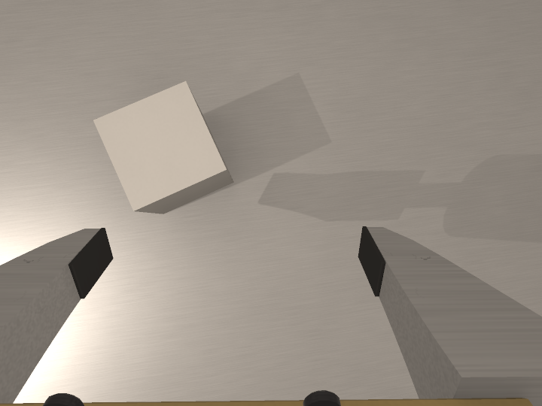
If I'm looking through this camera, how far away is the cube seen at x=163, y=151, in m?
About 0.107 m
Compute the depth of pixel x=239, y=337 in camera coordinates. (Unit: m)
About 0.137 m
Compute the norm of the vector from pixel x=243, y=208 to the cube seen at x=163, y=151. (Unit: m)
About 0.046 m
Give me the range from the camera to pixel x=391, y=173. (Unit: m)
About 0.144 m
